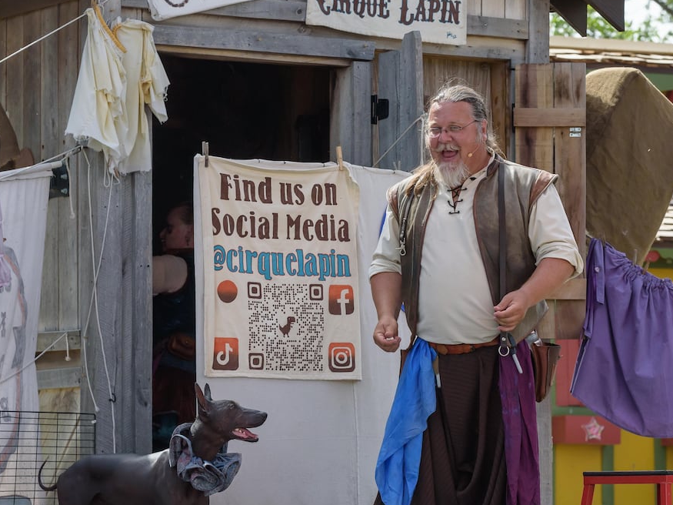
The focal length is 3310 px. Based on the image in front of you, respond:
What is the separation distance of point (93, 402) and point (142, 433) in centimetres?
29

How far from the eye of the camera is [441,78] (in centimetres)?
1796

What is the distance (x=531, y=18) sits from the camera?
1823 centimetres

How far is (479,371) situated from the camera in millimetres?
13202

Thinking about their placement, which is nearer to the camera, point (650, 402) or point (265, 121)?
point (650, 402)

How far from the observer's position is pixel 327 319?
16.1 m

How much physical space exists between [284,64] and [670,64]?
17.0 m

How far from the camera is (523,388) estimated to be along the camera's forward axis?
13184 millimetres

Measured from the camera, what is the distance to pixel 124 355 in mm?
15666

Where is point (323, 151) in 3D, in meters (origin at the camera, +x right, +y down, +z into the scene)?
(-0.08, -0.63, 20.67)

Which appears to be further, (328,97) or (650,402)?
(328,97)

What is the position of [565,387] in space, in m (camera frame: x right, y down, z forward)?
(2.08, 1.23, 30.02)

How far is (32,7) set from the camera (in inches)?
673

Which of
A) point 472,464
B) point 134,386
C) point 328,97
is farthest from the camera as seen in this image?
point 328,97

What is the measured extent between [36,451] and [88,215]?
1185 millimetres

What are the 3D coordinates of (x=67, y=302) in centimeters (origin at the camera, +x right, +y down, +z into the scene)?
(-131, 25, 1612)

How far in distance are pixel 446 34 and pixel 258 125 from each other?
14.3 feet

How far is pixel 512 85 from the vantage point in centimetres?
1806

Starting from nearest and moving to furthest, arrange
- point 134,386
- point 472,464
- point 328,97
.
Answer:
point 472,464 → point 134,386 → point 328,97

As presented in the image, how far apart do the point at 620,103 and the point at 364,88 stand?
4.84ft

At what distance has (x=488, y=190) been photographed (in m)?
13.4

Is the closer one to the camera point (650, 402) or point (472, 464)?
point (472, 464)

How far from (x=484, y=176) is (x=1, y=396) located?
9.77ft
